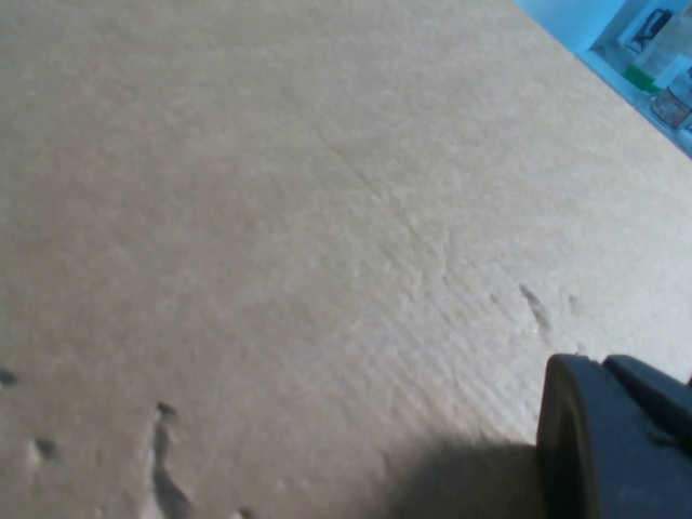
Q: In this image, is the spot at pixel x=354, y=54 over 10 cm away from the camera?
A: Yes.
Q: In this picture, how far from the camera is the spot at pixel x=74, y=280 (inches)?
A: 3.8 in.
